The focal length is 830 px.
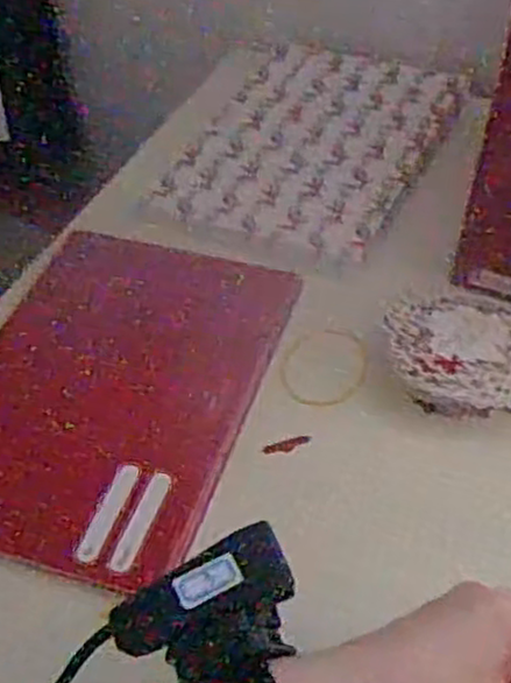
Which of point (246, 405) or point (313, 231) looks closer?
point (246, 405)

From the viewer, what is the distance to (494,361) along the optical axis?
48.1 cm

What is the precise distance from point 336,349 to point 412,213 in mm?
139

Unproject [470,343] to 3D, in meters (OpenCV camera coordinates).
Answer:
(0.125, 0.002, 0.489)

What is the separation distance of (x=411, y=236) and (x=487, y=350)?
5.46 inches

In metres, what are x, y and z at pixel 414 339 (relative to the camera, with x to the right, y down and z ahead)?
(0.093, -0.001, 0.492)

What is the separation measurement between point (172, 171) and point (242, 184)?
0.187 feet

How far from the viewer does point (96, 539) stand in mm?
431

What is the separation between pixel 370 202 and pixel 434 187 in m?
0.050

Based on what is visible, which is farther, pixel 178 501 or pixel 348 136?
pixel 348 136

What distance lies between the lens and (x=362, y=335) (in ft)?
1.763

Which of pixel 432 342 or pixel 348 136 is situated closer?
pixel 432 342

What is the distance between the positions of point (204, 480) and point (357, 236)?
228 mm

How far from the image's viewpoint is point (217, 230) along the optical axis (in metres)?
0.596

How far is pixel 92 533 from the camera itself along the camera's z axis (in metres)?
0.432

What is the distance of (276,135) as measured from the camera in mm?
683

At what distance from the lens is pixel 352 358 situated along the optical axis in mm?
528

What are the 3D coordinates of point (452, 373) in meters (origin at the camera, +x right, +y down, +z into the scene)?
(0.112, 0.019, 0.475)

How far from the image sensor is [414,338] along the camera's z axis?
49.2 centimetres

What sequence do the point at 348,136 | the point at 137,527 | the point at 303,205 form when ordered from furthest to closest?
the point at 348,136
the point at 303,205
the point at 137,527

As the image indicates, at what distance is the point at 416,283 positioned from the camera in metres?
0.567

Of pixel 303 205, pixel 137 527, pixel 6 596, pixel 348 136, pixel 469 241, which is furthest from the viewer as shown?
pixel 348 136
